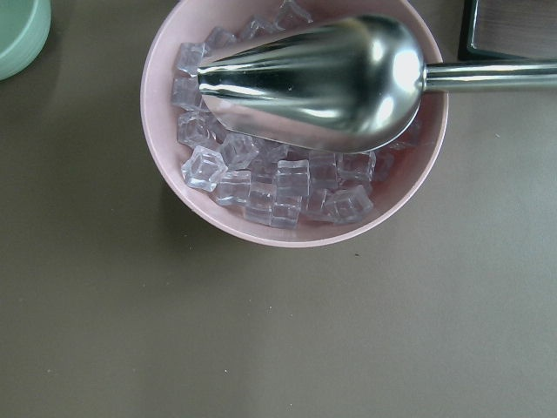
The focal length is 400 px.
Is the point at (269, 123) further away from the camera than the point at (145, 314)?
No

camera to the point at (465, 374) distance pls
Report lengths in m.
Roughly 0.333m

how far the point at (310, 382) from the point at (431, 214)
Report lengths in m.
Roughly 0.176m

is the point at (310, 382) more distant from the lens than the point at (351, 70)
Yes

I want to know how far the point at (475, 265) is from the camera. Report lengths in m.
Roughly 0.345m

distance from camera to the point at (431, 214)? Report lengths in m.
Roughly 0.350m

